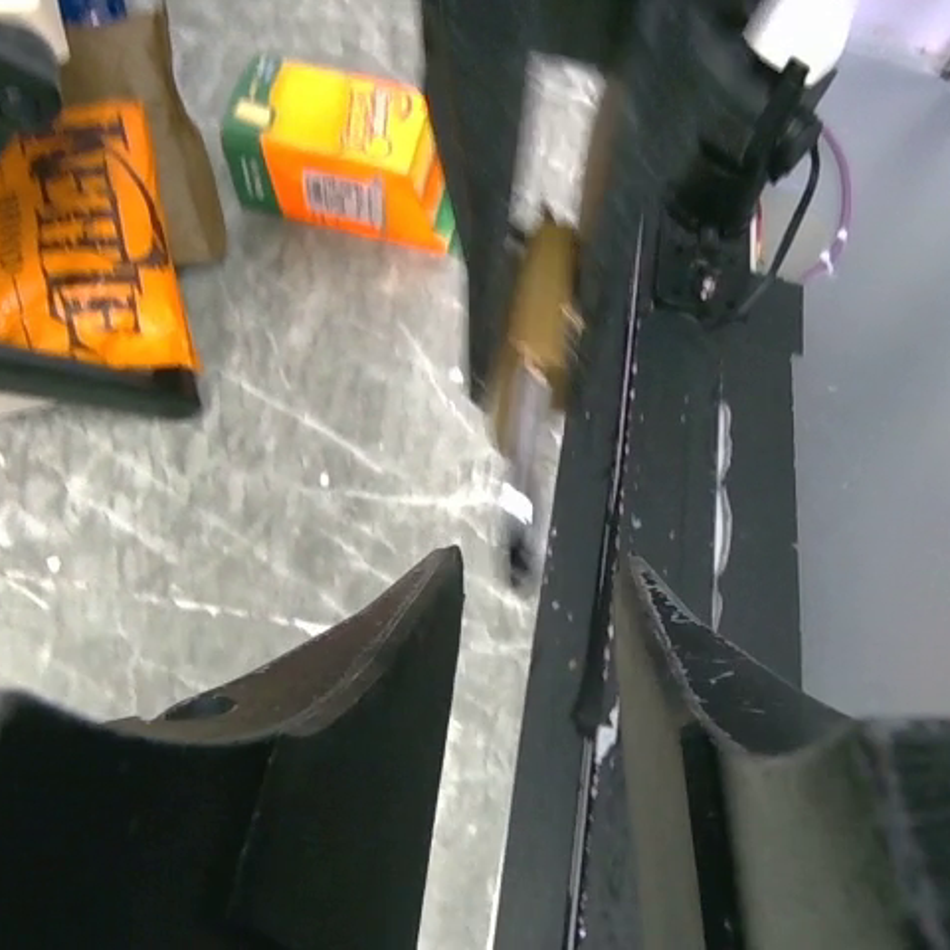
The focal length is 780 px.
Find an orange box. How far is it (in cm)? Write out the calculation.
Location: (327, 147)
Edges: (330, 226), (365, 75)
Apparent size = √((365 − 330)² + (226 − 75)²) = 155 px
Real size ≈ 9.7 cm
Distance = focal length × real size / apparent size = 780 × 9.7 / 155 = 48.8 cm
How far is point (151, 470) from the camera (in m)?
0.43
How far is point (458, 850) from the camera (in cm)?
38.1
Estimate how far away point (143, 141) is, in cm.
43.8
